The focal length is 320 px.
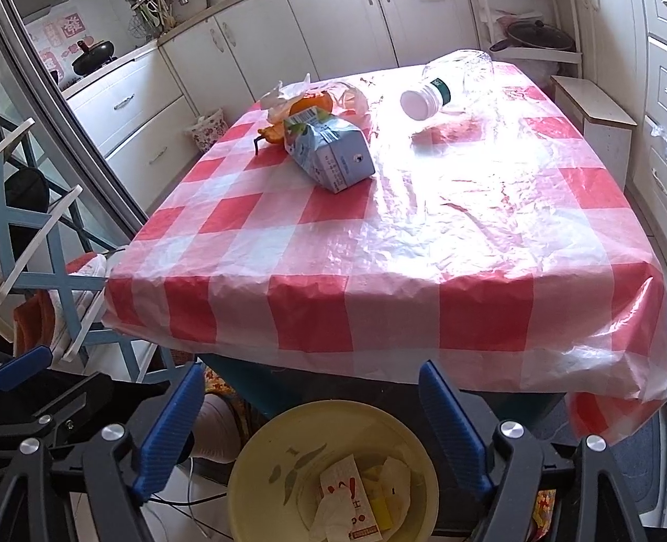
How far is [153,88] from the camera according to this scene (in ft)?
4.136

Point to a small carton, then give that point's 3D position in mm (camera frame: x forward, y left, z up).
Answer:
(358, 501), at (390, -44, -341)

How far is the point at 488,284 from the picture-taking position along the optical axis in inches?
6.44

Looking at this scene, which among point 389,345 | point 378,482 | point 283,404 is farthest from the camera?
point 283,404

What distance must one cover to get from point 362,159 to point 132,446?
0.251 meters

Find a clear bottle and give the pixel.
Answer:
[447, 81]

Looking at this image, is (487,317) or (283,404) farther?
(283,404)

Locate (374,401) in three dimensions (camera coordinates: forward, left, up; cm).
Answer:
(56.3, -7.9, -24.2)

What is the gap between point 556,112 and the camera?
0.276m

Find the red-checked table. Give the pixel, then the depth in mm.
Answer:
(391,245), 207 mm

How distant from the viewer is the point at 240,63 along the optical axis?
1302mm

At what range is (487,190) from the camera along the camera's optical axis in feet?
0.717

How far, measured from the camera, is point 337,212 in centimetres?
25.0

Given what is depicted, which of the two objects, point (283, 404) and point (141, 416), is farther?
point (283, 404)

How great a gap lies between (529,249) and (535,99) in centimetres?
28.4

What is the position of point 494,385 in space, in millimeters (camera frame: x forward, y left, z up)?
(169, -99, -68)

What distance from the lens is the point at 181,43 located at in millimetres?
1211

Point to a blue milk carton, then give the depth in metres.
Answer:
(330, 152), 0.247 metres

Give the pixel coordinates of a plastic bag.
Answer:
[348,99]

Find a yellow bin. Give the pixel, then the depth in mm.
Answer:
(270, 523), 307 mm

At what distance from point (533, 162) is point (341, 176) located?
0.556ft

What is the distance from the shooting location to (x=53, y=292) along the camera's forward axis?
1.281 ft

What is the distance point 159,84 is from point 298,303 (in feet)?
5.613
